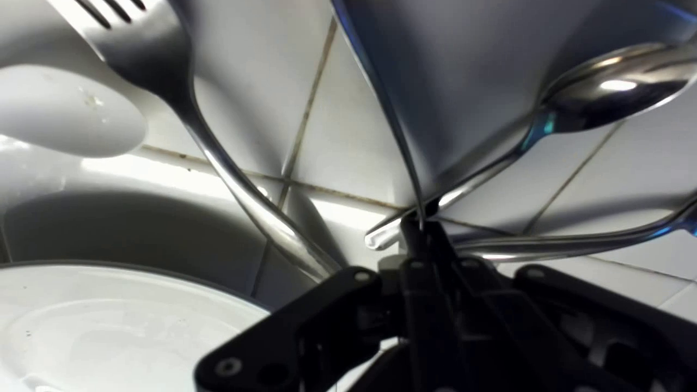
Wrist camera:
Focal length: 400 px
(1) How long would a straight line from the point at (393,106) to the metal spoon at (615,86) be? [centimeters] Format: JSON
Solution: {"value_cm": 6.7}
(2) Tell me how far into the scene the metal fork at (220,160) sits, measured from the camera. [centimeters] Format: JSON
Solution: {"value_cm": 13.8}
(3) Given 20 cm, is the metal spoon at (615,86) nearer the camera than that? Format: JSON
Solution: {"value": true}
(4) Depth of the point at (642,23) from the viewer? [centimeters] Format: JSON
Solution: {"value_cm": 12.2}
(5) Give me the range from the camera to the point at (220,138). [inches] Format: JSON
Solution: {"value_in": 5.7}
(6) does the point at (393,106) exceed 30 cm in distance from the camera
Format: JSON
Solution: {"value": false}
